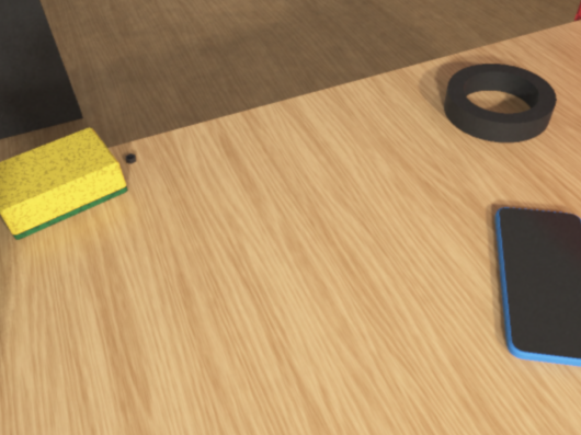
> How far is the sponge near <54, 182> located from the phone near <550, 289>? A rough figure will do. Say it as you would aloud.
forty-two centimetres
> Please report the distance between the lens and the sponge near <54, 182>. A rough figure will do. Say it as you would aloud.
forty-nine centimetres
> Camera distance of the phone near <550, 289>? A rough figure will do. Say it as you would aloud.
forty-three centimetres
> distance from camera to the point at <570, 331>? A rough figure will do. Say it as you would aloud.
forty centimetres
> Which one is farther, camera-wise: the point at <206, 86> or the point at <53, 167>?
the point at <206, 86>
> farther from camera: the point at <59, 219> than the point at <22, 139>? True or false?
false
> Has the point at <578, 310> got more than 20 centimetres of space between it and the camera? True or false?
true
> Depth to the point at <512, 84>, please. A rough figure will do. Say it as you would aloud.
sixty-one centimetres
